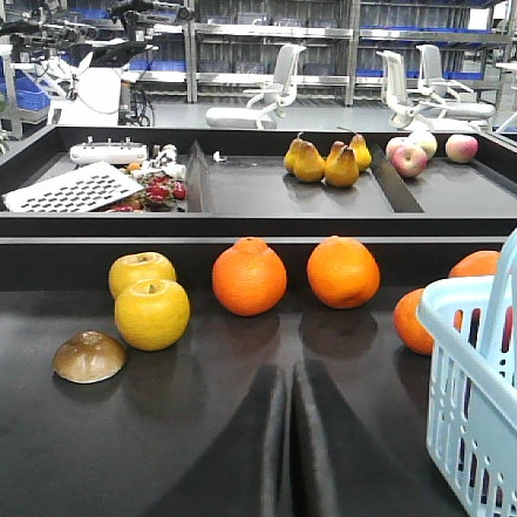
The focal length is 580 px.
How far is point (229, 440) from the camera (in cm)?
8.7
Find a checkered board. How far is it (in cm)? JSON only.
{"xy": [97, 184], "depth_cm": 108.1}
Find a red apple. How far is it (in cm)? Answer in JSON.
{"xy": [408, 158], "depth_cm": 132.3}
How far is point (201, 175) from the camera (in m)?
1.167
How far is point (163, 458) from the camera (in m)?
0.482
